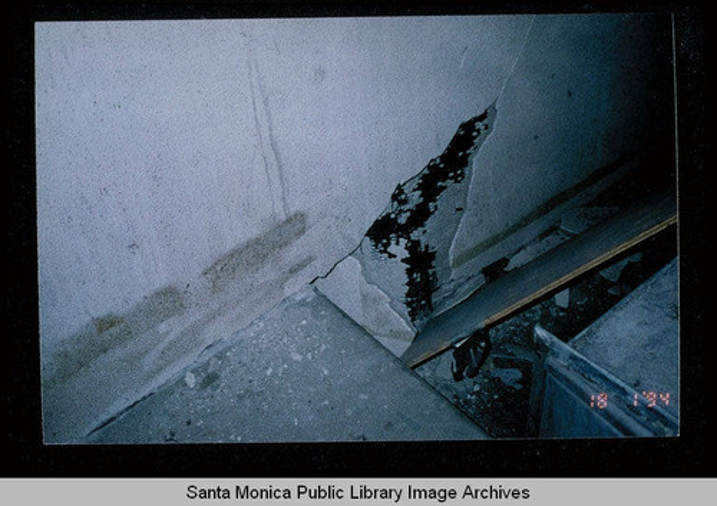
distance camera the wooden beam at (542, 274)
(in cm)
158.1 cm

